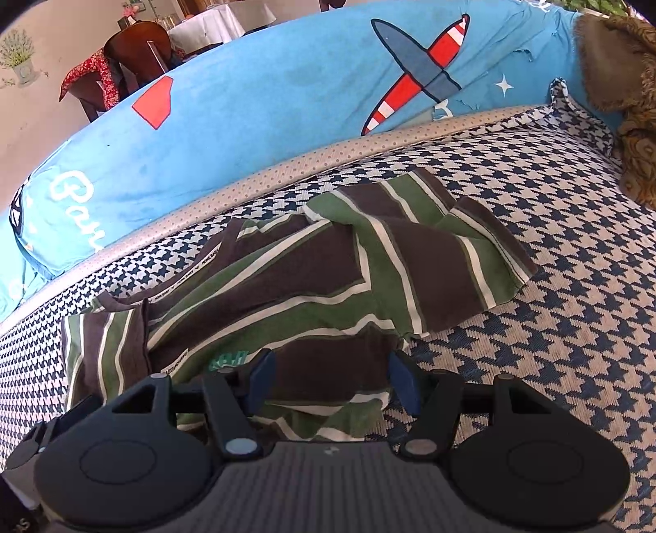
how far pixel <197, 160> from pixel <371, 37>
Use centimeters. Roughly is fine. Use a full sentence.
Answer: Pixel <197, 160> and pixel <371, 37> are 24 centimeters apart.
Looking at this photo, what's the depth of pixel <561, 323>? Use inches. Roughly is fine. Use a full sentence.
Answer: From the lens, pixel <561, 323> is about 6 inches away.
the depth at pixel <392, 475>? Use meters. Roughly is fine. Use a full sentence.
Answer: Pixel <392, 475> sits 0.05 meters from the camera.
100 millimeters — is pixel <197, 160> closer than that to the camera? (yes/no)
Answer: no
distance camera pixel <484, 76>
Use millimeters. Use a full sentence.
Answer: From the viewpoint of this photo, pixel <484, 76> is 273 millimeters away.
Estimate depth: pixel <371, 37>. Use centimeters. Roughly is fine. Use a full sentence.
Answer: The range from the camera to pixel <371, 37> is 25 centimeters.
